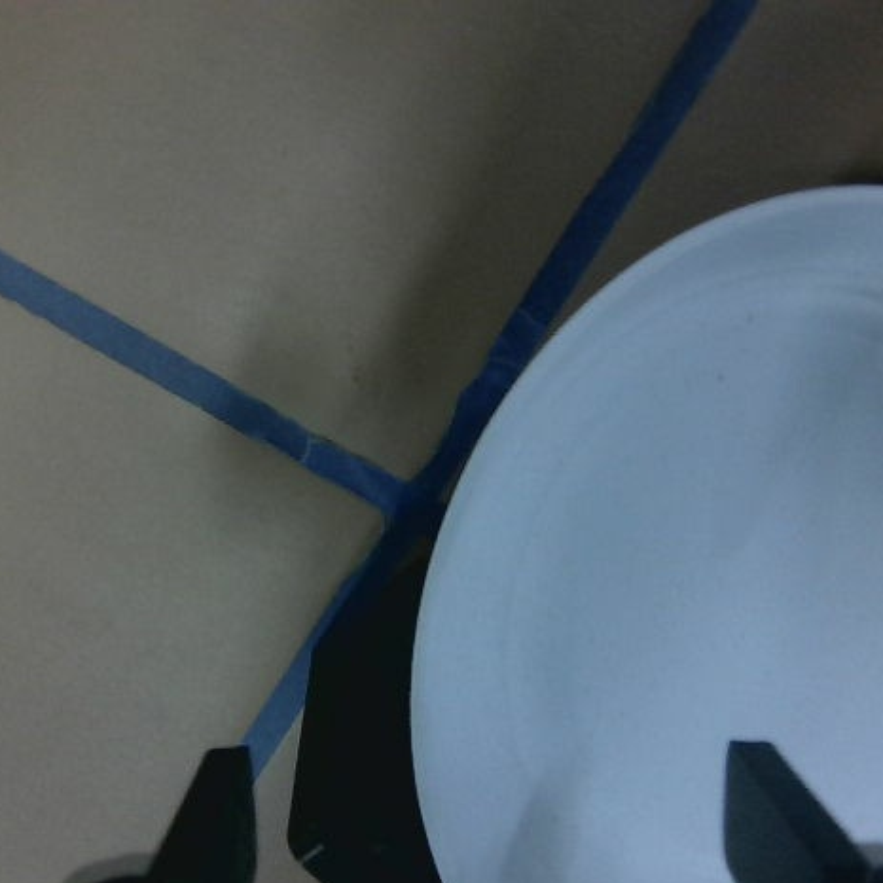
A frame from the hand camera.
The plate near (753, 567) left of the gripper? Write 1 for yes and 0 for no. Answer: 0
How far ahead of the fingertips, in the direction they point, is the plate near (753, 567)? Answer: About 5.5cm
